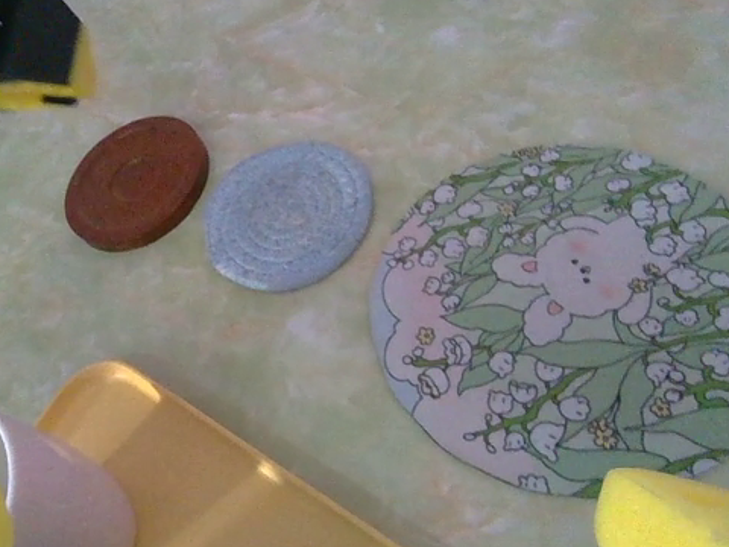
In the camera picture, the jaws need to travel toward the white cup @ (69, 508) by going down.
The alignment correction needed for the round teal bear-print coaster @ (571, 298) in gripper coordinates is 129 mm to the right and 54 mm down.
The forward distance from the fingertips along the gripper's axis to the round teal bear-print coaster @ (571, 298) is 176 mm.
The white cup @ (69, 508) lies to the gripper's left.
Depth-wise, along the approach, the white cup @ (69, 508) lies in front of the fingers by 103 mm.
